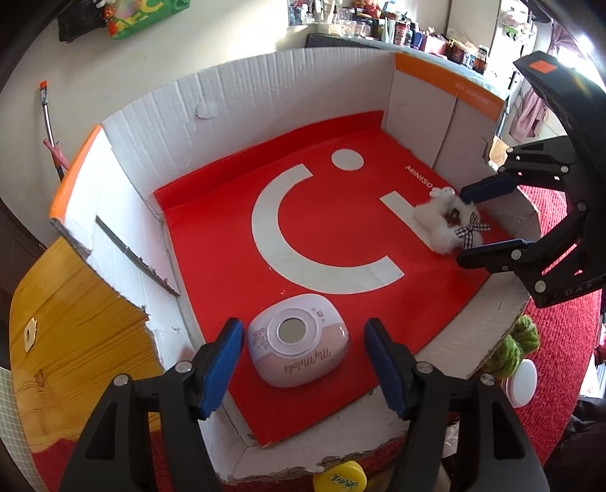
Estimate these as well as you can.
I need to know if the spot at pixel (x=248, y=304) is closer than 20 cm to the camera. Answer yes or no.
Yes.
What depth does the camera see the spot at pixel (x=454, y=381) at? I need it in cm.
That's 7.0 cm.
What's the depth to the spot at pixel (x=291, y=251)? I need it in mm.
Somewhere near 161 mm.
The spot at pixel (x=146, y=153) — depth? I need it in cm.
Depth: 14.2 cm.
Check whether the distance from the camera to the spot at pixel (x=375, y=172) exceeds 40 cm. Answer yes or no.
No.
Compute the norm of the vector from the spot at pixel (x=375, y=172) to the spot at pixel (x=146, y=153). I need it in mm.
Estimated: 198 mm.
